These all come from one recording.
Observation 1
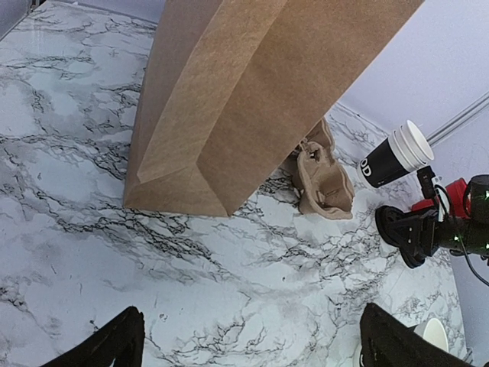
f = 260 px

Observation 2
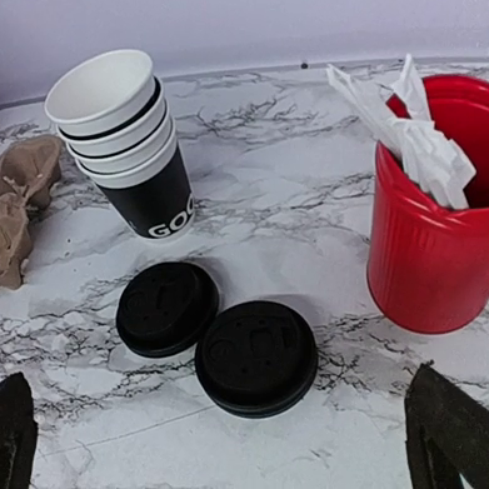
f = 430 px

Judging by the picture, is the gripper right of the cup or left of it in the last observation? right
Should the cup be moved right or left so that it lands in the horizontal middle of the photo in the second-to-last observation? left
